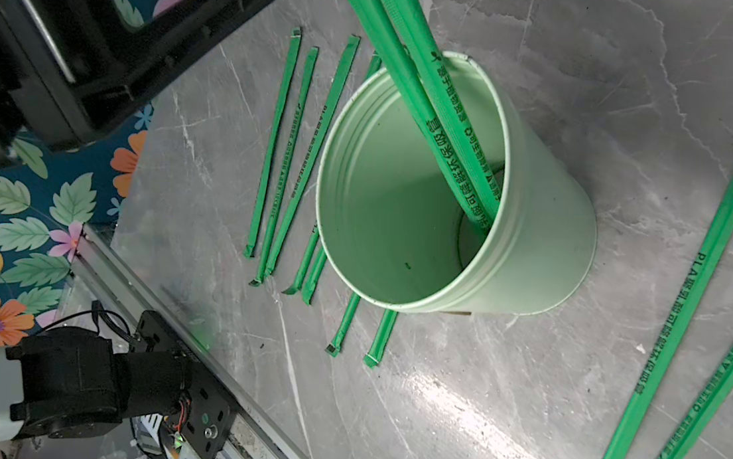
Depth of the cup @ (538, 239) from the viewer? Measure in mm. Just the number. 200
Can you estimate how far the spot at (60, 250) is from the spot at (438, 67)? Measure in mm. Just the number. 744
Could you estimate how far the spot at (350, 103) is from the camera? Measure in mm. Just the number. 226
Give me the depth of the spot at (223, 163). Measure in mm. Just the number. 562
